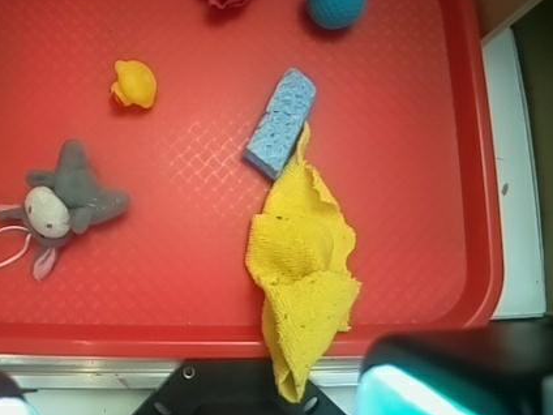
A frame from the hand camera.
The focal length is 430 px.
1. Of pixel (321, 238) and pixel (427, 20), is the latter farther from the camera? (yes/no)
Yes.
